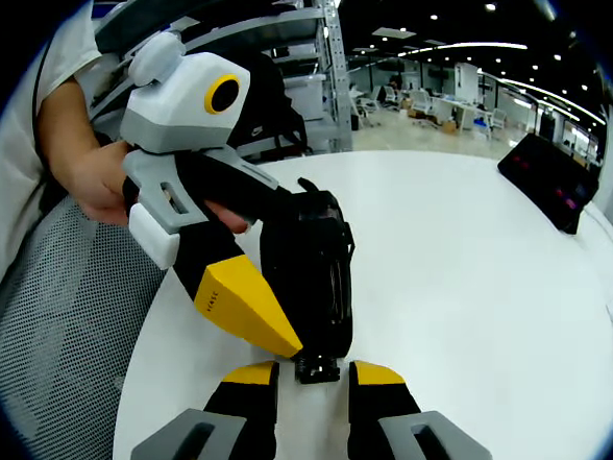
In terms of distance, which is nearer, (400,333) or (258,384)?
(258,384)

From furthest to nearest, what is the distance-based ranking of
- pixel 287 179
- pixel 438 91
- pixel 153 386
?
pixel 438 91, pixel 287 179, pixel 153 386

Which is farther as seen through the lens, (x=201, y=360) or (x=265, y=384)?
(x=201, y=360)

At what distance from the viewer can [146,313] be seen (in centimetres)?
19.6

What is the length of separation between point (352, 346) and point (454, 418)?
3.52 inches

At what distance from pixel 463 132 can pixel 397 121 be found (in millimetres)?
1281

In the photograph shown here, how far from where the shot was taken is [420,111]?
11.668 ft

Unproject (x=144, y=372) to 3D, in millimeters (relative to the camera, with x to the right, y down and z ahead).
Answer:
(-141, 115, 119)

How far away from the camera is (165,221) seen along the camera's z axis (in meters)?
0.07

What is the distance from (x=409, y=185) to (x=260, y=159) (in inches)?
32.21

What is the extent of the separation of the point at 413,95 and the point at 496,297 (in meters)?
4.98

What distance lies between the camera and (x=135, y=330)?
17.3 cm

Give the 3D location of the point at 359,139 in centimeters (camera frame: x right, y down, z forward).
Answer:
(69.6, -124.3, 276.0)

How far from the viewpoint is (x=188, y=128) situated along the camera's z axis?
9.9cm

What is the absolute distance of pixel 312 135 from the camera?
96.0cm

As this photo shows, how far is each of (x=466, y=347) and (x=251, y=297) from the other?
14.8 cm

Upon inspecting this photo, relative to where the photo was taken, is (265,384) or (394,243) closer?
(265,384)

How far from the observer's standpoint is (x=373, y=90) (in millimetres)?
4404

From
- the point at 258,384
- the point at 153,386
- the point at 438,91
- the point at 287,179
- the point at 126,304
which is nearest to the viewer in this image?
the point at 258,384

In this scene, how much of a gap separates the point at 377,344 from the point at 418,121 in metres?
4.65

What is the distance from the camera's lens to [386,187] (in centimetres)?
29.0

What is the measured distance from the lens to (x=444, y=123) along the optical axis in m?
3.05

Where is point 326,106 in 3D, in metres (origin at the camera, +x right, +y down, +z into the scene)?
(0.110, -0.714, 1.129)
